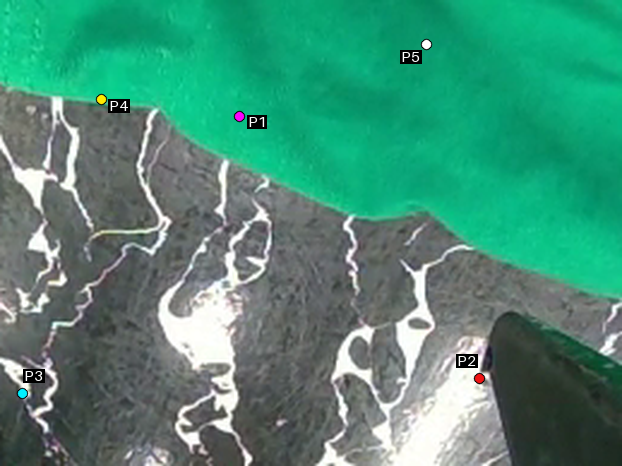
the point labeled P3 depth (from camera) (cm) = 28.2
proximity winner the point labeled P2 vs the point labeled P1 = point labeled P1
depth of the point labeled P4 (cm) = 20.0
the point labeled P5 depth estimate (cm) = 19.9
